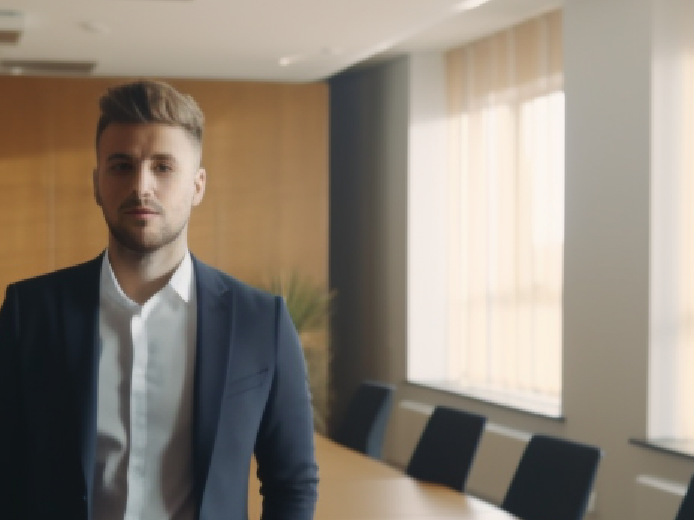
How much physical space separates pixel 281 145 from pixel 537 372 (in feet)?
9.89

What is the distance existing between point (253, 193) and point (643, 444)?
14.3 ft

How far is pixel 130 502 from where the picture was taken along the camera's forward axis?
6.19ft

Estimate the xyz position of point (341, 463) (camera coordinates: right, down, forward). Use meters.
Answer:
(-0.03, 0.91, 5.53)

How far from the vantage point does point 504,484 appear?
7993 millimetres

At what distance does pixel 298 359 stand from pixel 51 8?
18.6 feet

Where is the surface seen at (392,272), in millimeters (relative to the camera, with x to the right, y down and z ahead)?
(334, 107, 10050)

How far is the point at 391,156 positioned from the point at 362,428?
4049 millimetres

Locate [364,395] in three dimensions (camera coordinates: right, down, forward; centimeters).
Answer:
(7, 72, 661)

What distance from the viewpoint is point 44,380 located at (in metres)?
1.88

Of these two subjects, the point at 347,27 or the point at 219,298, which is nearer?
the point at 219,298

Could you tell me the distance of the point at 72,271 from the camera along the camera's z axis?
1.97m

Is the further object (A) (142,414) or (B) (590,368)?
(B) (590,368)

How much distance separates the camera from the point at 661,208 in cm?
661

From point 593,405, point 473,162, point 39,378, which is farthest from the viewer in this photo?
point 473,162

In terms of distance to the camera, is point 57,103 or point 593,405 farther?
point 57,103

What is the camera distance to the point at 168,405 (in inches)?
76.2

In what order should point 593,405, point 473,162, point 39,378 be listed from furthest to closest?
point 473,162 > point 593,405 > point 39,378

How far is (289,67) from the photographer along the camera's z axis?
9531mm

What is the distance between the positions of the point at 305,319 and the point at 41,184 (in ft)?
7.51

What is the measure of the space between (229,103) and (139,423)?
27.0 ft

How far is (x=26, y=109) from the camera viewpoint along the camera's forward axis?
30.8 feet

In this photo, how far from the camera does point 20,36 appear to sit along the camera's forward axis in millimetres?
7802
